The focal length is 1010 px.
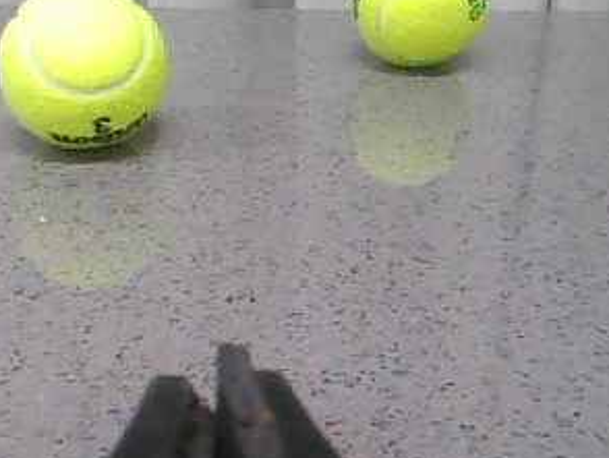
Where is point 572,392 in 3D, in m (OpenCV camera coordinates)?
(0.070, 0.043, 0.279)

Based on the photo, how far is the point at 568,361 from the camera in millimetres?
292

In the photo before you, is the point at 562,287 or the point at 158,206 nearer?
the point at 562,287

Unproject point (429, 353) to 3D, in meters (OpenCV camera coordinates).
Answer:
(0.035, 0.035, 0.293)

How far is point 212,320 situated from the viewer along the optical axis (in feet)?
1.003

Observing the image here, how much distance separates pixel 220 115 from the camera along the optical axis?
474 mm

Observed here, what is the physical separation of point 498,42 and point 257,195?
0.257 m

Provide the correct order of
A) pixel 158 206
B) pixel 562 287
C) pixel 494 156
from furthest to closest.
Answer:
pixel 494 156, pixel 158 206, pixel 562 287

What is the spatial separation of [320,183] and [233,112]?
0.298 feet

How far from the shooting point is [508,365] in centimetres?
28.9

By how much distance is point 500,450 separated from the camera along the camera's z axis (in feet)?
0.836

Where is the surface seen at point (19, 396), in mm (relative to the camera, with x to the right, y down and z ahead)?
(-76, 45, 266)

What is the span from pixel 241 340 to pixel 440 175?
149 mm

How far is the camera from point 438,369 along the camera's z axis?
286 mm

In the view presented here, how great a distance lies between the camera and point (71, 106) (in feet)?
1.298

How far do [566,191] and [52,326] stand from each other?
8.13 inches

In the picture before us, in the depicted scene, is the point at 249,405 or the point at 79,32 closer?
the point at 249,405

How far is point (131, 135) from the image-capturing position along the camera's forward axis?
0.446m

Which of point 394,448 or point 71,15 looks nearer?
point 394,448

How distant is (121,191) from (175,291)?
0.083 meters

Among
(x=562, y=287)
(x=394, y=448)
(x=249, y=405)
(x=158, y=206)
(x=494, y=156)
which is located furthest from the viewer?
(x=494, y=156)

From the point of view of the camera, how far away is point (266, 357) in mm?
288

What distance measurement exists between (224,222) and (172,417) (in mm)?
262
